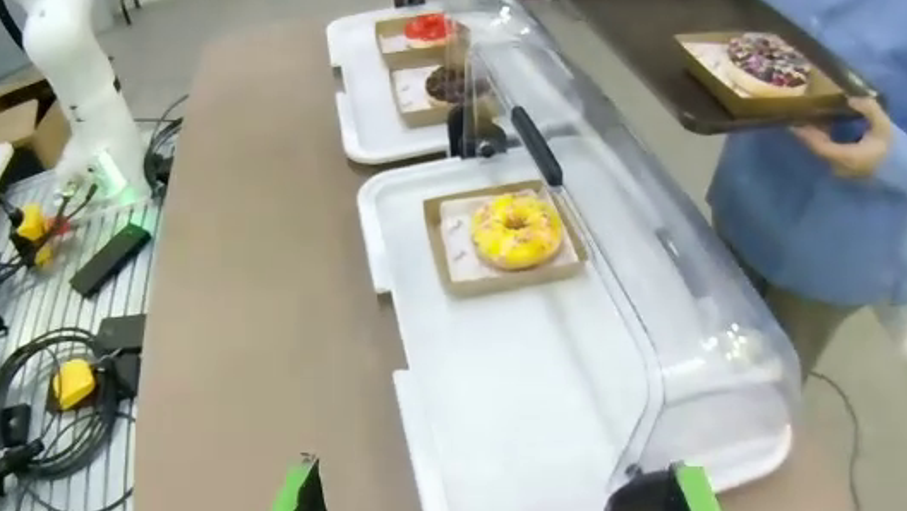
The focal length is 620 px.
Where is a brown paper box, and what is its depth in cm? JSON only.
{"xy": [546, 273], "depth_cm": 60.5}
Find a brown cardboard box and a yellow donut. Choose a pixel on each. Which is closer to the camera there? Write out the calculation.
Brown cardboard box: pixel (16, 114), depth ≈ 211.6 cm
Yellow donut: pixel (516, 227), depth ≈ 63.6 cm
Depths: 63.6 < 211.6
Answer: yellow donut
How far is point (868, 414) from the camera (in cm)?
145.4
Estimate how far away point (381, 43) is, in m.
0.937
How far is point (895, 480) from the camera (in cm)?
131.8
